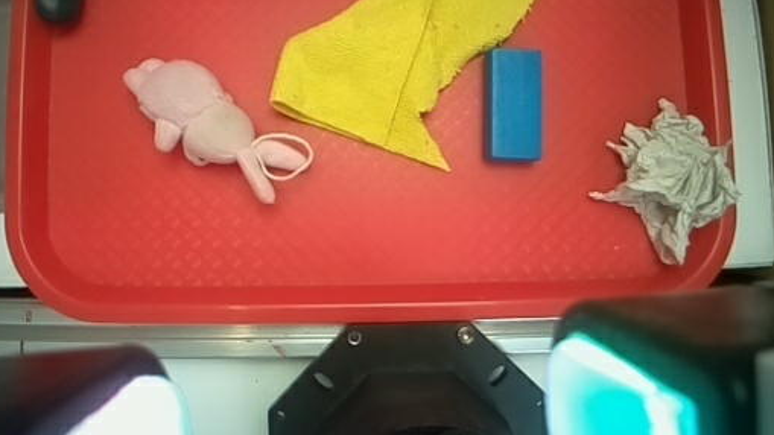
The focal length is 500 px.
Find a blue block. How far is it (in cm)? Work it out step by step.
Pixel: (513, 102)
Edges: (513, 49), (513, 161)
Size in pixels = 161 - 49 = 112 px
Real size ≈ 6.2 cm
Depth = focal length * real size / size in pixels = 500 * 6.2 / 112 = 27.7 cm
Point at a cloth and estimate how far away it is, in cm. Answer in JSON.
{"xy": [411, 38], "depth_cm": 26.8}
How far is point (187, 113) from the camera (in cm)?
25.5
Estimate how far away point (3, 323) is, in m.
0.28
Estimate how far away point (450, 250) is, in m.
0.28
